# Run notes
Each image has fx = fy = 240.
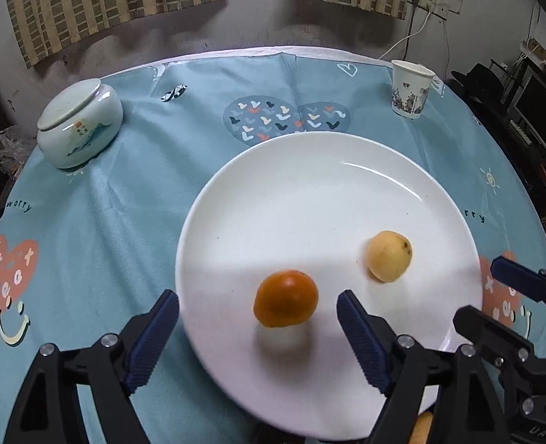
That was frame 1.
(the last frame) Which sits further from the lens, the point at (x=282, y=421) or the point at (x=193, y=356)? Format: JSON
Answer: {"result": "point at (x=193, y=356)"}
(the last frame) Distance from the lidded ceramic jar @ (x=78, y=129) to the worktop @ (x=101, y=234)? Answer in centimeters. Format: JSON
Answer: {"result_cm": 13.9}
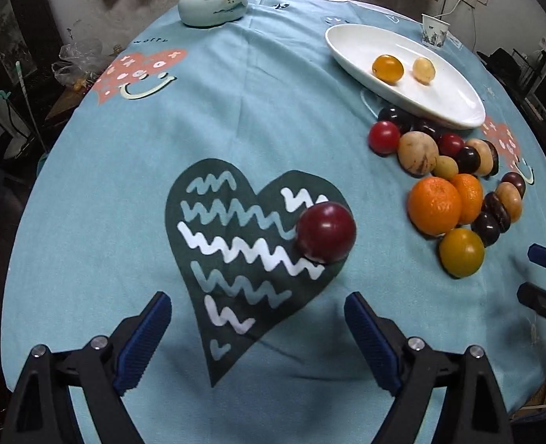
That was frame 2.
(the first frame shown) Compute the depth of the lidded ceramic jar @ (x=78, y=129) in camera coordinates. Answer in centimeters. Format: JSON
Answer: {"result_cm": 19.8}
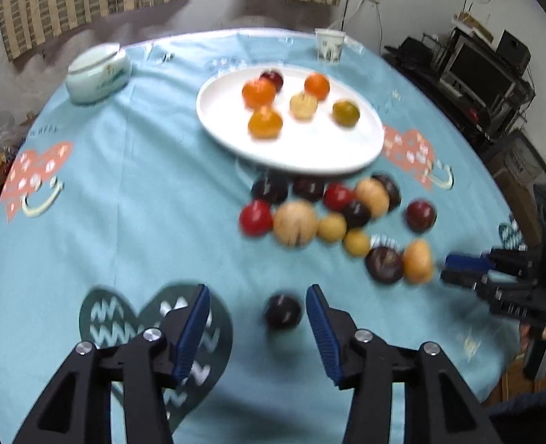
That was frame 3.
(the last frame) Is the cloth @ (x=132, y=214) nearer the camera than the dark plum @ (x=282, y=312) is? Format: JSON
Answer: {"result": false}
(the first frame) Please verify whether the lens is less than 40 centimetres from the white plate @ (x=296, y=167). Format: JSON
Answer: {"result": true}
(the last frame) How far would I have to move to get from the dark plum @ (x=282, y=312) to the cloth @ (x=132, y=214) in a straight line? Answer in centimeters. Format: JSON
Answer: {"result_cm": 17.1}
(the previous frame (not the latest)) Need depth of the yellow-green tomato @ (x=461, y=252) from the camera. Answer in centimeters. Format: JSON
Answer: {"result_cm": 13.7}
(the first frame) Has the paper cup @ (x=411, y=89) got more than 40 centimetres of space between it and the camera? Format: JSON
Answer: {"result": false}
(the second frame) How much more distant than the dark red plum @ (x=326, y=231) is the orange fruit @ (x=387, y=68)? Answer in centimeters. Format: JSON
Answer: {"result_cm": 8.7}
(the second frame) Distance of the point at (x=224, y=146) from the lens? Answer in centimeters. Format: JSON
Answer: {"result_cm": 19.4}
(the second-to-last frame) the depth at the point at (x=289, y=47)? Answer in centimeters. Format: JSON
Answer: {"result_cm": 26.3}
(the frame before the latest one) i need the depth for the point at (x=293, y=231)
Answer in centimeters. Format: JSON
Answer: {"result_cm": 15.9}
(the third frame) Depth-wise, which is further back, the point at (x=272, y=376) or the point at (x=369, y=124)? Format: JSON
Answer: {"result": "point at (x=369, y=124)"}
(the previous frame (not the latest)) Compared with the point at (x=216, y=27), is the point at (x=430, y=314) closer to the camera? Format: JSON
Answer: {"result": true}
